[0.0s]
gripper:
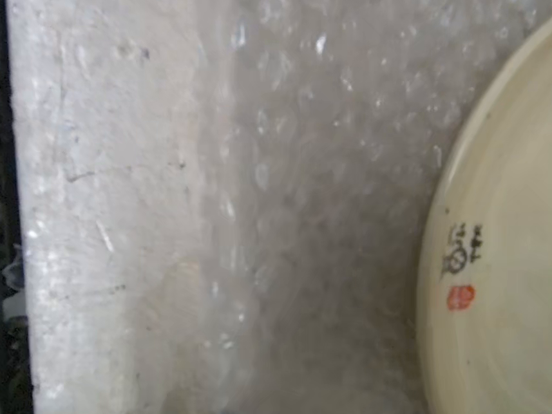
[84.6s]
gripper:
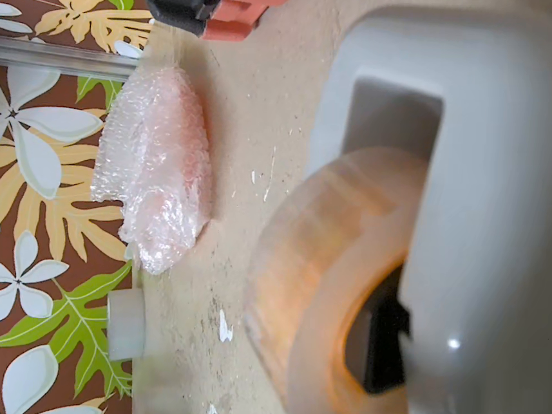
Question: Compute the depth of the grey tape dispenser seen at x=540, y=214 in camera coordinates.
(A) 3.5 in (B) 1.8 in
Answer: (B) 1.8 in

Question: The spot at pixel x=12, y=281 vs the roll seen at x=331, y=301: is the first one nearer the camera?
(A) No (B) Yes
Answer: (A) No

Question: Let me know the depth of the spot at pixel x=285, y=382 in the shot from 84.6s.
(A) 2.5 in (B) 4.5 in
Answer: (A) 2.5 in

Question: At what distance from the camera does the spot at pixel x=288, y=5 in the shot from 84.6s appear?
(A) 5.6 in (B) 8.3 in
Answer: (B) 8.3 in

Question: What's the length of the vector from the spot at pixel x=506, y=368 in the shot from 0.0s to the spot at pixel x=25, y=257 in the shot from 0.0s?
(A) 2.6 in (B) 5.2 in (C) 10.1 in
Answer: (B) 5.2 in

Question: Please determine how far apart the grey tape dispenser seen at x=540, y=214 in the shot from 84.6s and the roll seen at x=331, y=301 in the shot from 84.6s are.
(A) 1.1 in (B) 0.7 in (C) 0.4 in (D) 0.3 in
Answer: (A) 1.1 in

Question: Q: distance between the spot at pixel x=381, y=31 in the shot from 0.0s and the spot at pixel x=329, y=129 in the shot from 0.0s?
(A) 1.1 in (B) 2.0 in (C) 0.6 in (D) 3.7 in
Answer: (A) 1.1 in

